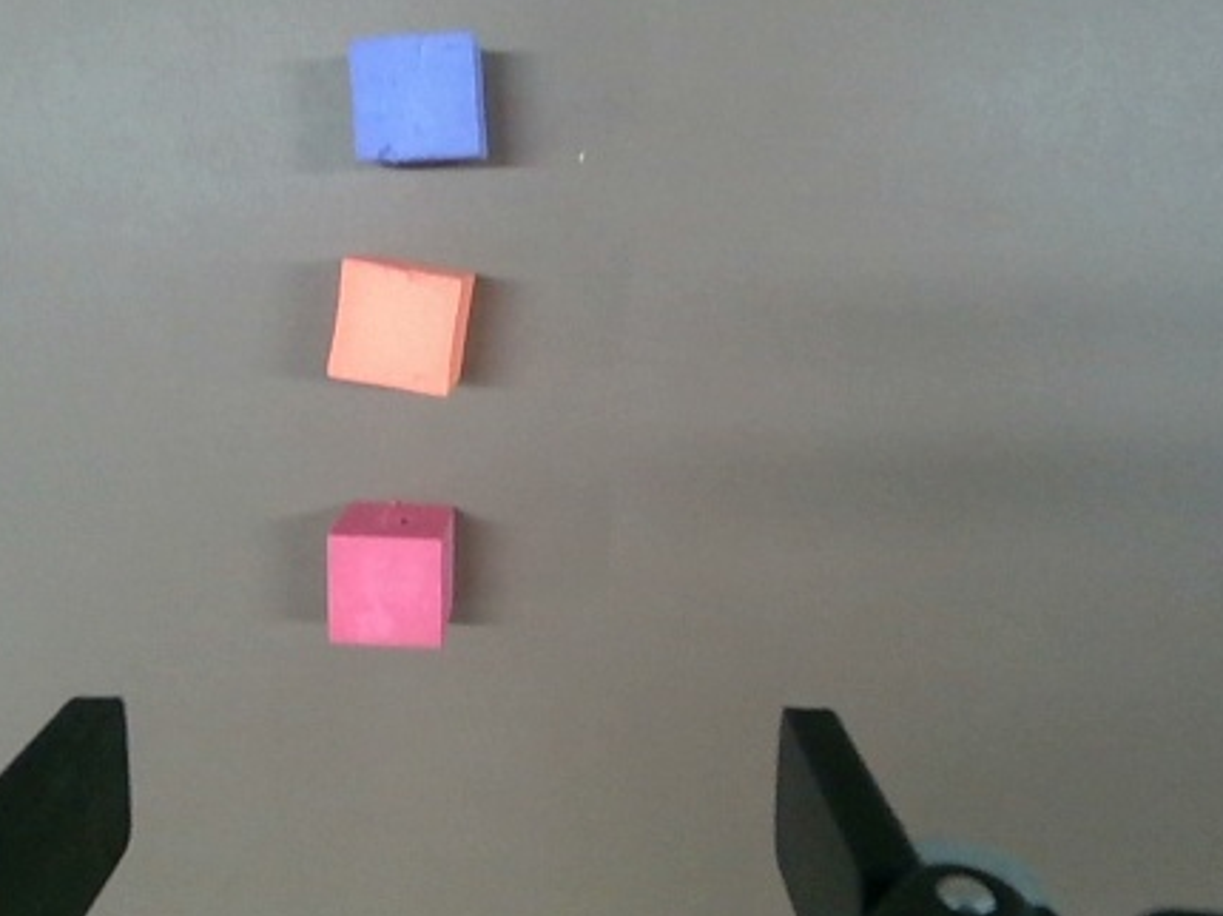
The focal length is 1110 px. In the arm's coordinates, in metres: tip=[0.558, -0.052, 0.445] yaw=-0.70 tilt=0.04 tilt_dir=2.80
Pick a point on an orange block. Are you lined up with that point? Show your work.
Orange block: at (405, 314)
Spot straight below the gripper: (535, 383)
Gap right in the picture ≈ -0.063 m
Gap up in the picture ≈ 0.042 m
Picture right, in the arm's axes = (cos(yaw), sin(yaw)) = (cos(-0.70), sin(-0.70)) = (0.765, -0.644)
Picture up, in the arm's axes = (-sin(yaw), cos(yaw)) = (0.644, 0.765)
Move = gap right × picture right + gap up × picture up = -0.063 × (0.765, -0.644) + 0.042 × (0.644, 0.765) = (-0.021, 0.073) m
New position = tip + move = (0.558, -0.052) + (-0.021, 0.073) = (0.537, 0.021) m
Distance to move = √((-0.021)² + 0.073²) = 0.076 m
Lined up (within 0.02 m)? 0.076 ≥ 0.02, so no
